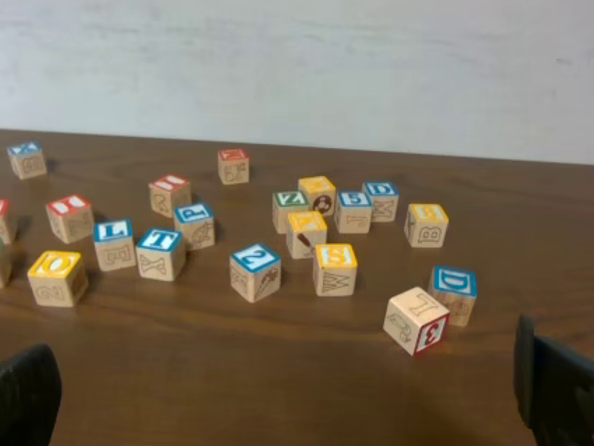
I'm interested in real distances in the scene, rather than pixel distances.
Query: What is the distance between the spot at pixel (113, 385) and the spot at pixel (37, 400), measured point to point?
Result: about 0.222 m
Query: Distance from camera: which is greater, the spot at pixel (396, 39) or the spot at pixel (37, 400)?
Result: the spot at pixel (396, 39)
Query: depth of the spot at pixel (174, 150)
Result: about 0.587 m
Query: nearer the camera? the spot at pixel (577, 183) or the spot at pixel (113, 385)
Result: the spot at pixel (113, 385)
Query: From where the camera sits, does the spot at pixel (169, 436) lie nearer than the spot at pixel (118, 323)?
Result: yes
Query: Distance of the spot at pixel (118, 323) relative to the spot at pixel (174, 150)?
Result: about 0.312 m
